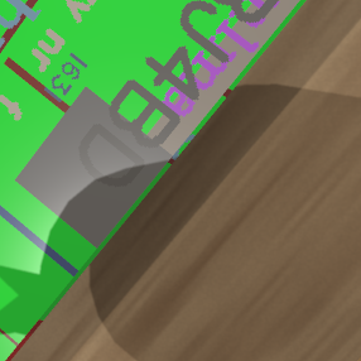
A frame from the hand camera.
<question>Pixel column 92, row 205 and pixel column 188, row 211: how much farther off is the second one? Roughly is fine.</question>
<answer>about 1 inch</answer>
<question>Kindly provide the distance between pixel column 246, row 249 and pixel column 126, row 244. Roughly is fine.</question>
<answer>about 1 inch</answer>
<question>What's the depth to pixel column 188, row 307? Roughly is fine.</question>
<answer>about 7 inches</answer>
